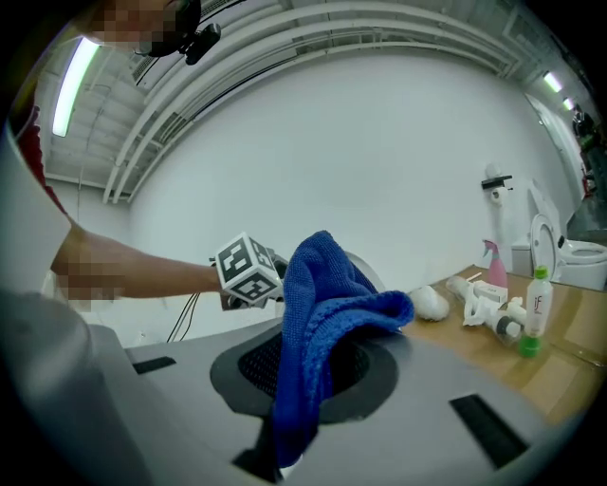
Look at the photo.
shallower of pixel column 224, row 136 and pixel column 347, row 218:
Pixel column 347, row 218.
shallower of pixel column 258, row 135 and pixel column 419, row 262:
Pixel column 419, row 262.
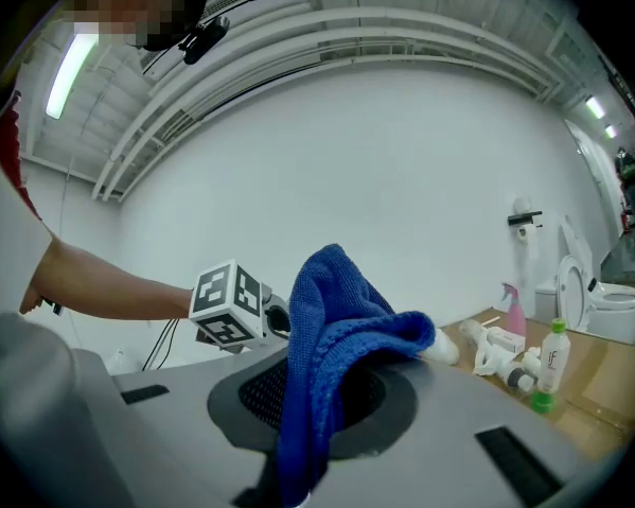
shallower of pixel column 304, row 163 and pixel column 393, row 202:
Pixel column 393, row 202.
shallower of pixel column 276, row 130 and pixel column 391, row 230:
Pixel column 391, row 230.
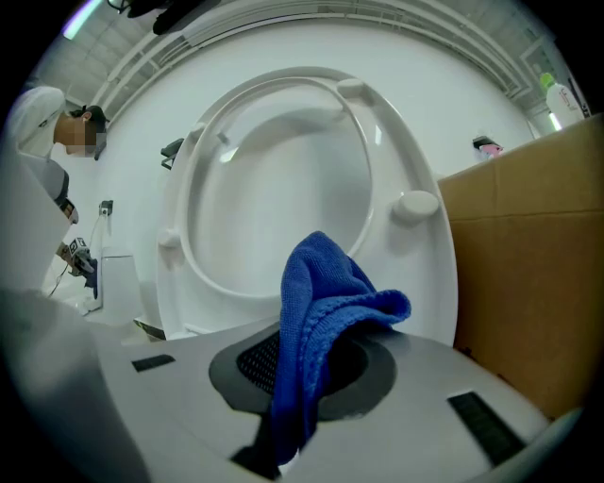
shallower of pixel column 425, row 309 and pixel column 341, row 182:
Pixel column 425, row 309.
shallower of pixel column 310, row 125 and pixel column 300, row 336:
Pixel column 300, row 336.
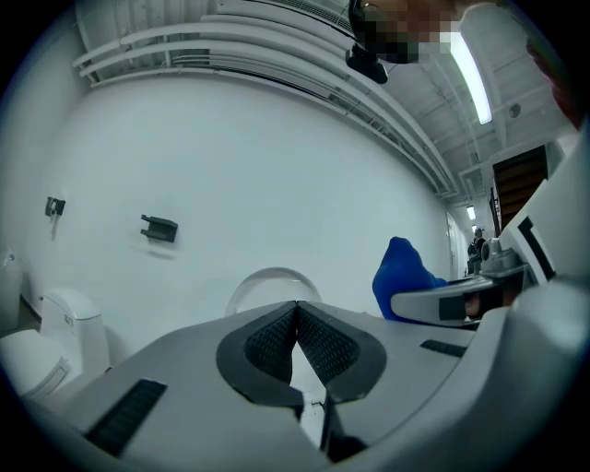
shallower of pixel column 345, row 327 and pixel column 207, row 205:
Pixel column 345, row 327.
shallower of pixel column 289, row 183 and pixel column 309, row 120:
Pixel column 289, row 183.
